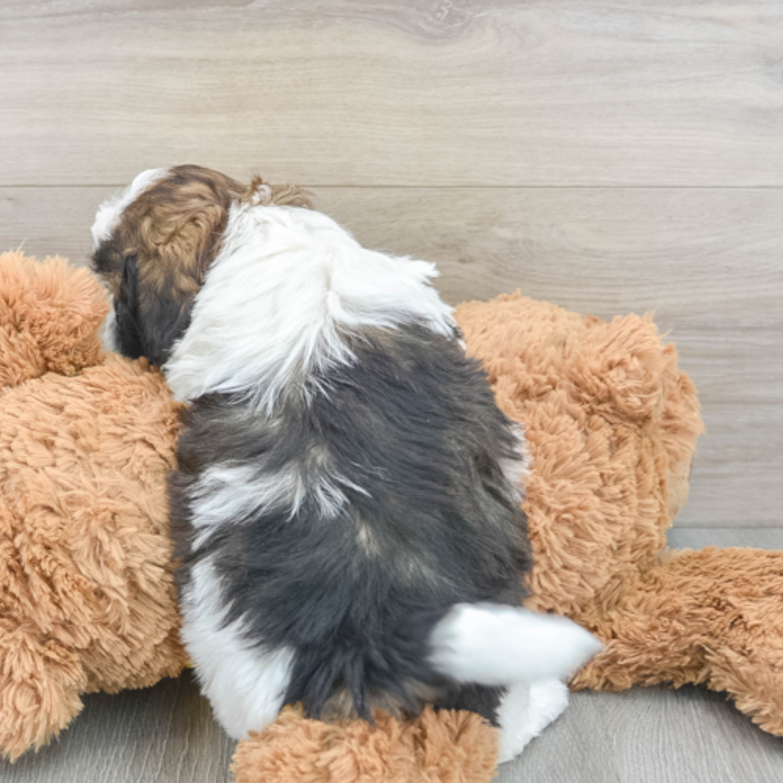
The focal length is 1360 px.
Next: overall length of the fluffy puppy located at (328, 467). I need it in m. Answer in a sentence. The true length of the fluffy puppy located at (328, 467), not its pixel size, is 0.271 m.
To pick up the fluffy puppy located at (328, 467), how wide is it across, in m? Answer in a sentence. To fit around the fluffy puppy located at (328, 467), the fingers should spread 0.140 m.
